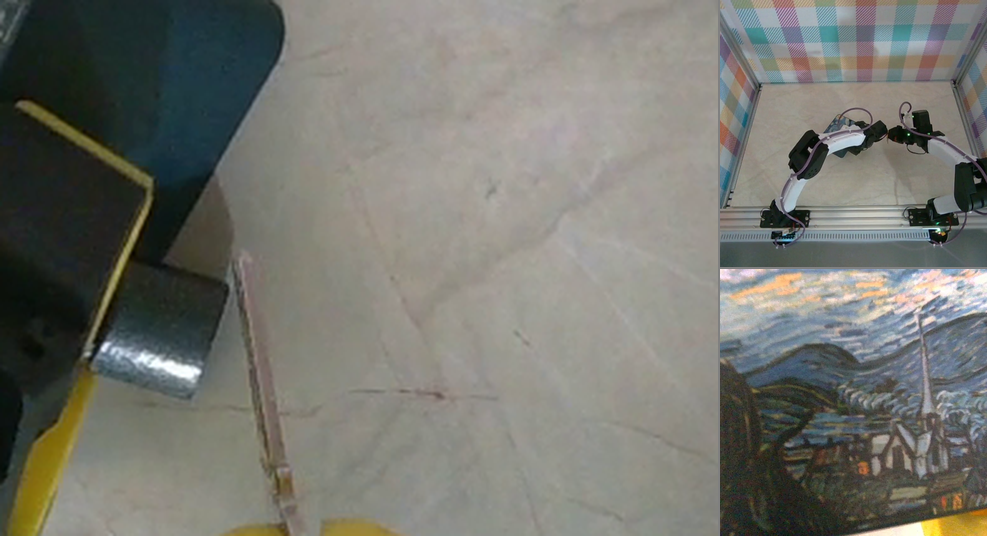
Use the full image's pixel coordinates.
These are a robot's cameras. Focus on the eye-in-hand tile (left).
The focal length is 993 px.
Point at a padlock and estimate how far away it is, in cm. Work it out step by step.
Location: (160, 333)
Edges: (141, 386), (180, 269)
Size in pixels = sqrt((180 - 141)^2 + (386 - 269)^2) = 123 px
True size: about 3.1 cm
Depth = focal length * true size / size in pixels = 993 * 3.1 / 123 = 25.0 cm
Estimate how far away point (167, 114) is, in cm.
24.2
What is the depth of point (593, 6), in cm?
19.7
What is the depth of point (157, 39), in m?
0.225
